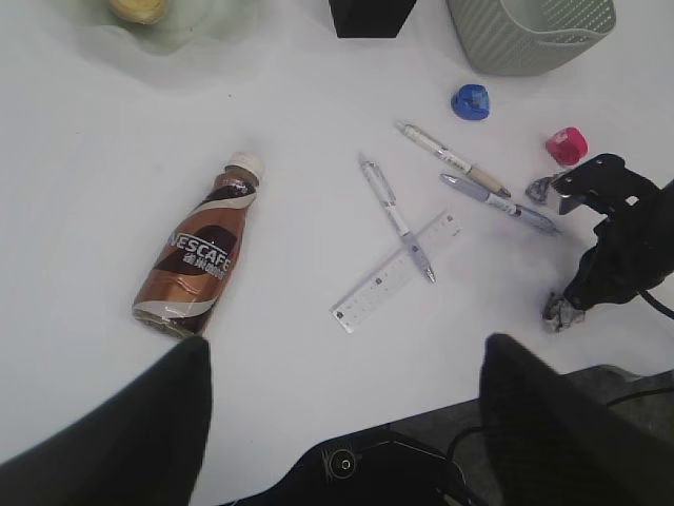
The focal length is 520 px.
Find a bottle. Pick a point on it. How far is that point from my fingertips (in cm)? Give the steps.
Where the fingertips would meet: at (347, 371), depth ≈ 12.0 cm
Bottle: at (176, 299), depth ≈ 38.5 cm
Forward = object depth - fingertip depth = 38.5 - 12.0 = 26.5 cm
Right of the fingertips ≈ -12.2 cm
Down from the fingertips ≈ 1.6 cm
Distance = sqrt(forward^2 + right^2 + down^2) = sqrt(26.5^2 + (-12.2)^2 + 1.6^2) = 29.2 cm
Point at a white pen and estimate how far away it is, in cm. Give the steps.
Position in the image: (413, 132)
Edges: (397, 122), (509, 196)
Apparent span = sqrt((509 - 397)^2 + (196 - 122)^2) = 134 px
Actual span ≈ 14.4 cm
Depth = focal length * actual span / apparent span = 520 * 14.4 / 134 = 55.9 cm
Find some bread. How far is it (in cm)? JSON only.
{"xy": [141, 16], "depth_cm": 46.4}
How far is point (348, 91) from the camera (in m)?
0.55
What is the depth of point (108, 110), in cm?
47.2
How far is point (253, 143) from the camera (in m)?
0.50
